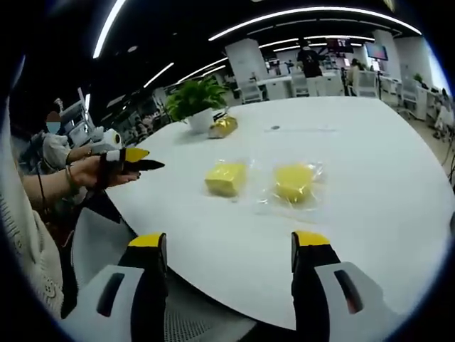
Is the square yellow block located at 225,179 narrow enough to be grasped by fingers that can open only to 6 cm?
Options: No | Yes
No
Using the square yellow block located at 225,179 as the origin, is the potted plant located at 193,102 up or down along the image's vertical axis?
Options: down | up
up
Is the potted plant located at 193,102 supposed to come closer to the camera or go farther from the camera to get to the square yellow block located at 225,179?
Options: closer | farther
closer
